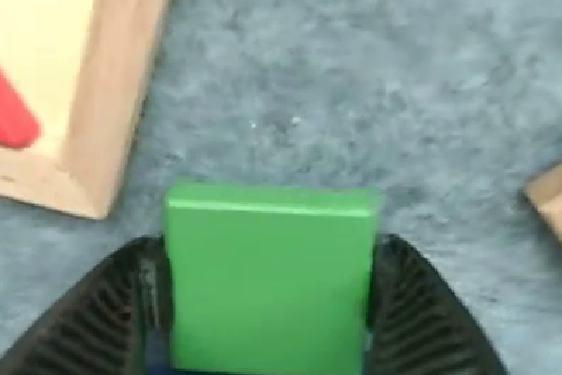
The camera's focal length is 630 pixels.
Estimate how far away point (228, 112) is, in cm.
10.6
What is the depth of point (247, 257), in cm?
10.7
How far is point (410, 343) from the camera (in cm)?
9.1
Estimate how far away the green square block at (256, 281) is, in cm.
10.7
